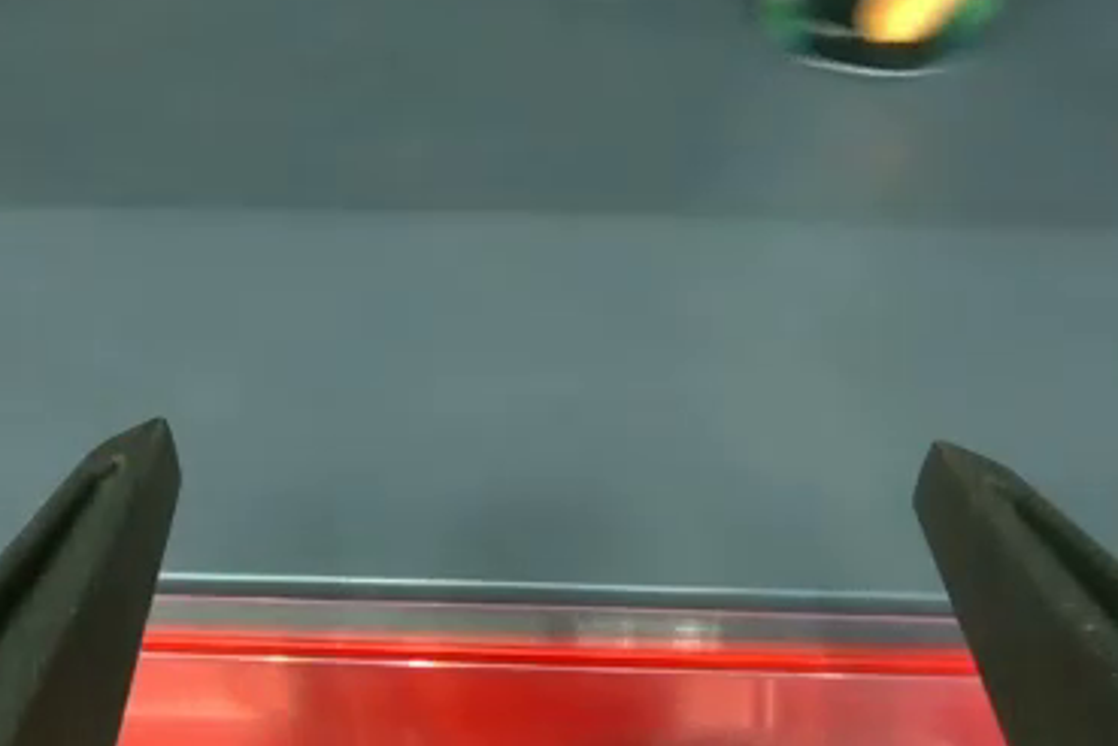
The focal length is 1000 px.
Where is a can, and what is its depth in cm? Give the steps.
Location: (861, 10)
Edge pixels: (761, 13), (995, 13)
Span in pixels = 995 - 761 = 234 px
True span ~ 6.0 cm
Depth = focal length * true span / span in pixels = 1000 * 6.0 / 234 = 25.6 cm
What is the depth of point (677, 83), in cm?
26.3
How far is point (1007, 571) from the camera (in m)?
0.109
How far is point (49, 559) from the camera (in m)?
0.103
